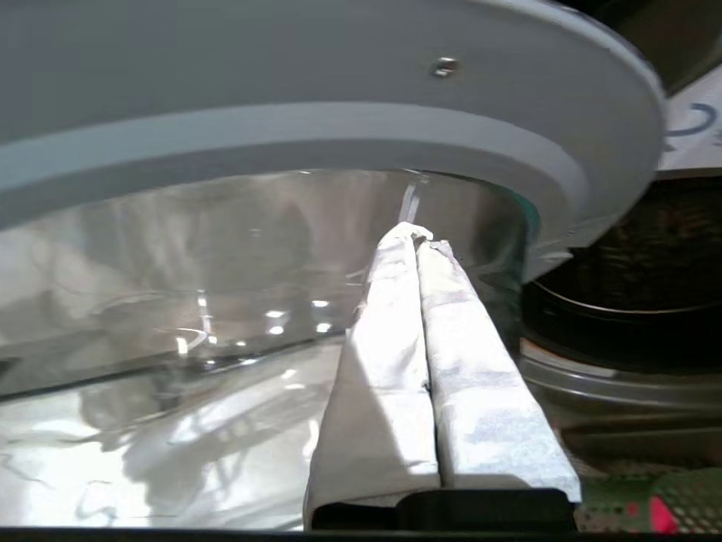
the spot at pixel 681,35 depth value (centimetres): 28.3
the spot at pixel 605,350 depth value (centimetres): 76.0
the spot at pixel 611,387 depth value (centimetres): 81.9
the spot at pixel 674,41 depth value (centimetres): 28.7
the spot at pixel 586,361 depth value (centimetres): 76.7
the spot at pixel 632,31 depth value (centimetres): 30.2
